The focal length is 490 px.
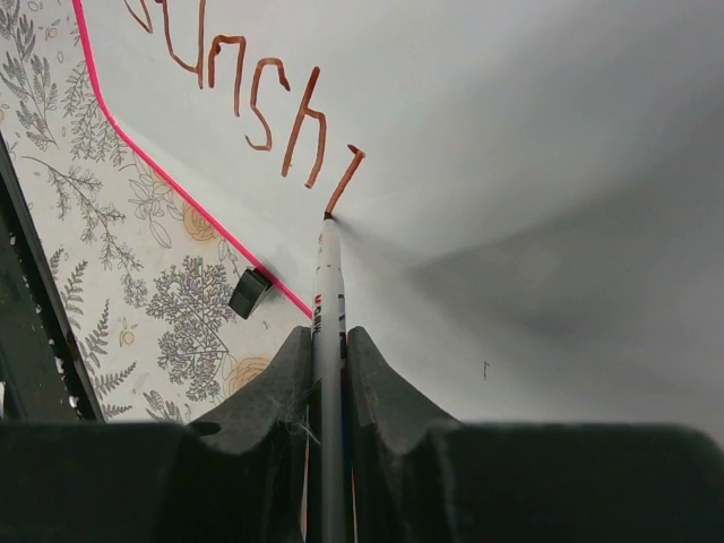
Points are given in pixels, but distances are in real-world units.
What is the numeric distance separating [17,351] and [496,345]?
30.8 centimetres

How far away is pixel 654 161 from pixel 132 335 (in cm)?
28.3

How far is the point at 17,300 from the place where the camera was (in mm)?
308

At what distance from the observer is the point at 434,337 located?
0.652ft

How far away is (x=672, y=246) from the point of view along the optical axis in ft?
0.39

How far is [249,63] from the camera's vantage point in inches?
6.48

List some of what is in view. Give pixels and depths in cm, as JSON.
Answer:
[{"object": "marker", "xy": [330, 272], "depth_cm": 15.9}]

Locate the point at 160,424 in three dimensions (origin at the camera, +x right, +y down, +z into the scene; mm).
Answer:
(-14, 11, 33)

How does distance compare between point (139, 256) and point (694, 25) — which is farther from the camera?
point (139, 256)

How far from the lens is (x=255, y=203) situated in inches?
8.59

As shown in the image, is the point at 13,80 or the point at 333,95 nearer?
the point at 333,95

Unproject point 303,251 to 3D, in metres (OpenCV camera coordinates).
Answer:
(-0.026, -0.009, 0.217)

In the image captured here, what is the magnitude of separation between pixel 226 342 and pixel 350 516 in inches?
8.22

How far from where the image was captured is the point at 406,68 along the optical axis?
0.429 feet

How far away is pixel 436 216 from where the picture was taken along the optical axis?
0.16m

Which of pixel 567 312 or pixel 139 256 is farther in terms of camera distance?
pixel 139 256

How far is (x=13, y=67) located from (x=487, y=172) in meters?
0.33

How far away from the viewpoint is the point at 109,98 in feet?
0.81
